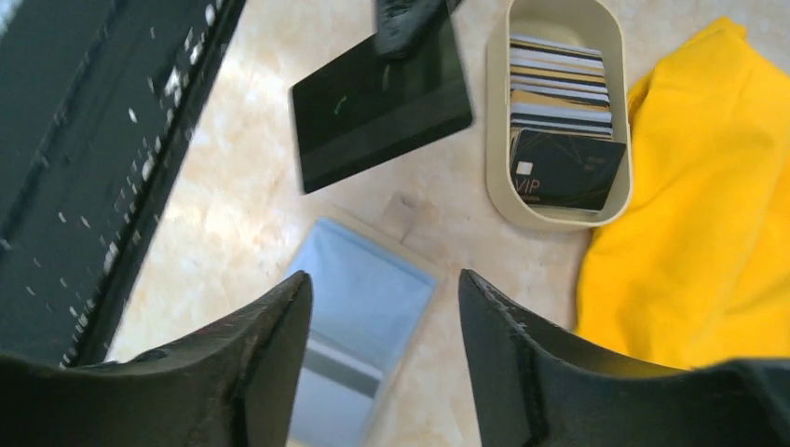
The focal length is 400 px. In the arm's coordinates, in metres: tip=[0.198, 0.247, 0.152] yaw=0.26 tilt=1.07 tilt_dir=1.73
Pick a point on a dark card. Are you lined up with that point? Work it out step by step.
Dark card: pixel (376, 104)
Going straight down, the gripper lands at: (351, 293)
Error right in the picture ≈ -0.005 m, after correcting for the viewing angle (in raw pixels, the point is right of the landing spot)
Error up in the picture ≈ 0.068 m
Picture right, in the arm's axes = (cos(yaw), sin(yaw)) = (cos(0.26), sin(0.26)) = (0.966, 0.257)
Picture up, in the arm's axes = (-sin(yaw), cos(yaw)) = (-0.257, 0.966)
Move = error right × picture right + error up × picture up = -0.005 × (0.966, 0.257) + 0.068 × (-0.257, 0.966) = (-0.022, 0.064) m
New position = tip + move = (0.198, 0.247) + (-0.022, 0.064) = (0.176, 0.311) m
Length of the move = √((-0.022)² + 0.064²) = 0.068 m
Lined up (within 0.02 m)? 0.068 ≥ 0.02, so no
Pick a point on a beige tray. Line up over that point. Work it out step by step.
Beige tray: pixel (574, 22)
Going straight down, the gripper lands at: (351, 293)
Error right in the picture ≈ 0.180 m
Error up in the picture ≈ 0.224 m
Picture right, in the arm's axes = (cos(yaw), sin(yaw)) = (cos(0.26), sin(0.26)) = (0.966, 0.257)
Picture up, in the arm's axes = (-sin(yaw), cos(yaw)) = (-0.257, 0.966)
Move = error right × picture right + error up × picture up = 0.180 × (0.966, 0.257) + 0.224 × (-0.257, 0.966) = (0.116, 0.263) m
New position = tip + move = (0.198, 0.247) + (0.116, 0.263) = (0.314, 0.510) m
Length of the move = √(0.116² + 0.263²) = 0.287 m
Already lined up (within 0.02 m)? 0.287 ≥ 0.02, so no
